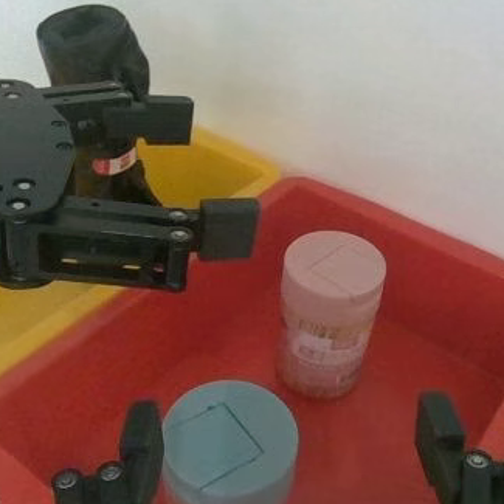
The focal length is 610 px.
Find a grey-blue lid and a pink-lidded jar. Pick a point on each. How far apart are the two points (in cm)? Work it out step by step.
Grey-blue lid: pixel (233, 441), depth ≈ 21.6 cm
Pink-lidded jar: pixel (332, 267), depth ≈ 29.4 cm
Difference across the image ≈ 7.7 cm
Depth difference = 29.4 - 21.6 = 7.8 cm
Straight-line distance = sqrt(difference across the image^2 + depth difference^2) = sqrt(7.7^2 + 7.8^2) = 11.0 cm
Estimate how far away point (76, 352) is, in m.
0.268
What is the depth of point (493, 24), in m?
0.278
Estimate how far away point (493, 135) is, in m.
0.306
